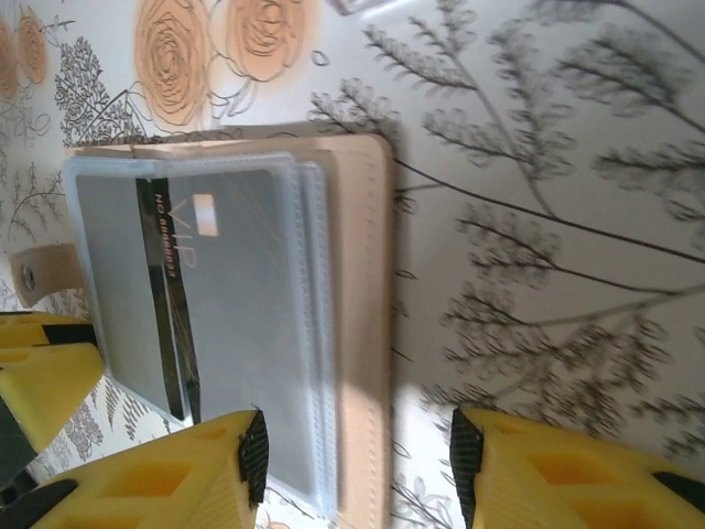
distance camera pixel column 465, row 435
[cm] 8 cm
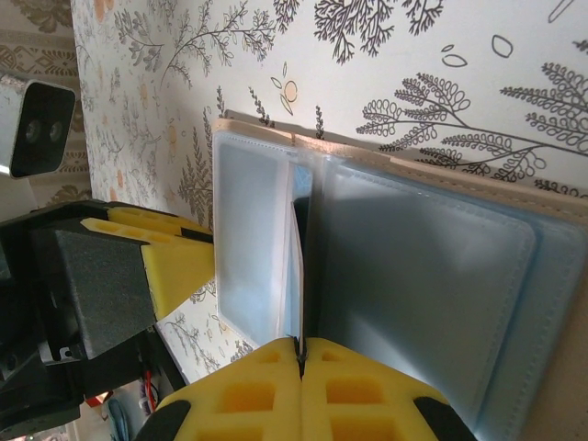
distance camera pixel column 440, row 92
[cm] 9 cm
